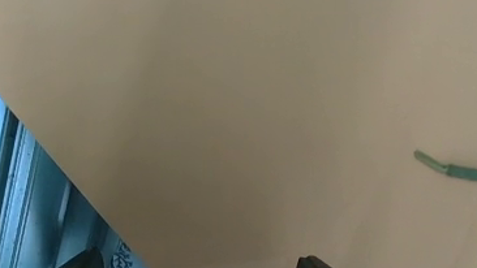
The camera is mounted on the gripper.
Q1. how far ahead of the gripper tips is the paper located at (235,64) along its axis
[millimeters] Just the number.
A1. 35

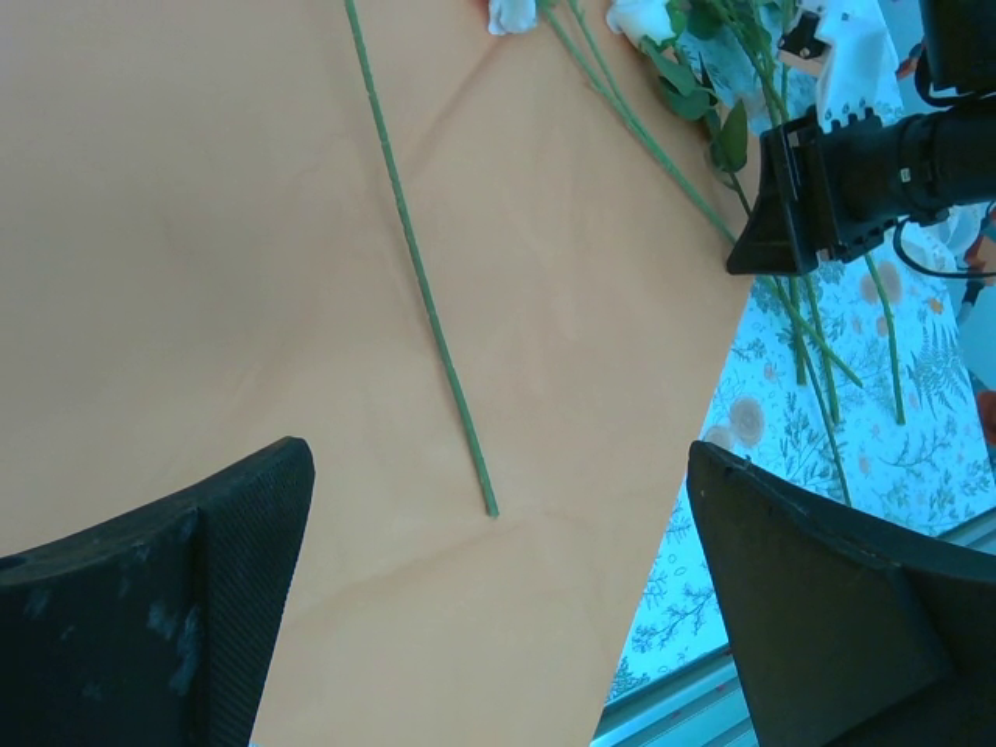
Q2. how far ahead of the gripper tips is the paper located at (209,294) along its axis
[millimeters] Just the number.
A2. 138

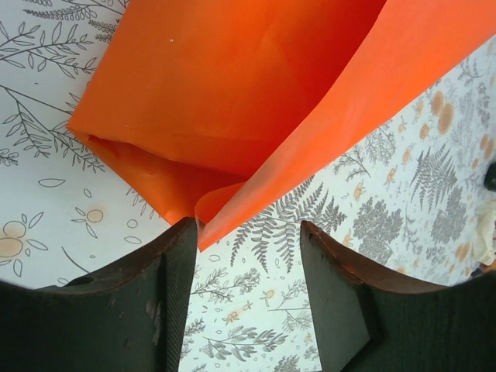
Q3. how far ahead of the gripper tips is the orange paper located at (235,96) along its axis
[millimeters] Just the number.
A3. 86

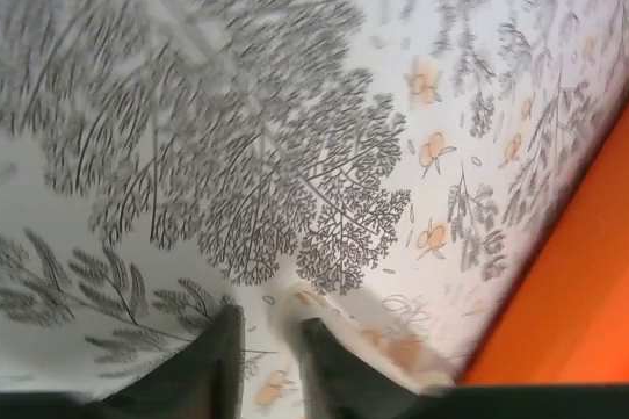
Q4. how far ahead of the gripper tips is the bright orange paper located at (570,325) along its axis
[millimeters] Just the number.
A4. 64

